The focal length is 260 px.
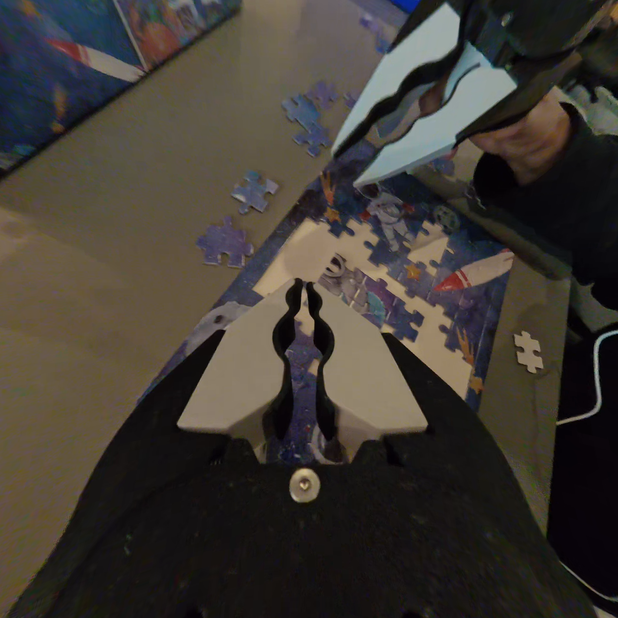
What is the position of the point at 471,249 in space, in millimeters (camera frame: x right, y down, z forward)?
(167, -61, 266)

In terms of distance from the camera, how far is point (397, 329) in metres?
0.210

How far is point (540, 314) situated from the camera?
269 millimetres

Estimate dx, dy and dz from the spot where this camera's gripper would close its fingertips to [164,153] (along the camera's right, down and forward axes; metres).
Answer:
(-0.108, -0.102, 0.041)

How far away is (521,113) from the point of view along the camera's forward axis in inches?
5.95

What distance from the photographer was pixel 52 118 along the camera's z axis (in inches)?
6.48

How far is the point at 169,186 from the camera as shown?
187 millimetres

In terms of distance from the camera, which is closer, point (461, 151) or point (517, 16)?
point (517, 16)

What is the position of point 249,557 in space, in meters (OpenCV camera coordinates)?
(-0.010, 0.040, 0.042)

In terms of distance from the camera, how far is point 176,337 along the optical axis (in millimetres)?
160

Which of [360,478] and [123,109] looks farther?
[123,109]

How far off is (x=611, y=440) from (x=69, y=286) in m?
0.407

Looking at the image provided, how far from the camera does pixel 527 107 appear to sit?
149 millimetres

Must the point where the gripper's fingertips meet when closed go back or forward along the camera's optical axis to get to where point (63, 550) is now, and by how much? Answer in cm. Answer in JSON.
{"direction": "back", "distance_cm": 10.7}

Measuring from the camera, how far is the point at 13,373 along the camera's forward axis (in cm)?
13.2

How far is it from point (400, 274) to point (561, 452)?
0.211 meters

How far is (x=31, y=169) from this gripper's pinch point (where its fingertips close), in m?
0.189

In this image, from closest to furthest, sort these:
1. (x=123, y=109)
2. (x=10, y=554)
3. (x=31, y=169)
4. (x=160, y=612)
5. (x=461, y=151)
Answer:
(x=160, y=612), (x=10, y=554), (x=31, y=169), (x=123, y=109), (x=461, y=151)

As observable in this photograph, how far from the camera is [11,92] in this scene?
0.145 m

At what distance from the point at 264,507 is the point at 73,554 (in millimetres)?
33

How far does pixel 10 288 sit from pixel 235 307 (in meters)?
0.119

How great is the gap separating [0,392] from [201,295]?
4.13 inches

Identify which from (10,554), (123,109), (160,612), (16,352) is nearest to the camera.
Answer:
(160,612)

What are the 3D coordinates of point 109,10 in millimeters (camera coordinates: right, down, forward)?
(-132, -197, 171)

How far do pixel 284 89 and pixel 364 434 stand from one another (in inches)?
12.24

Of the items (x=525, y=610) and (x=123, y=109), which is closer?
(x=525, y=610)

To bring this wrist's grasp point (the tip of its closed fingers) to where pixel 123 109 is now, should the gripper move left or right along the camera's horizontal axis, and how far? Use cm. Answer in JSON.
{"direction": "left", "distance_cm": 13.9}
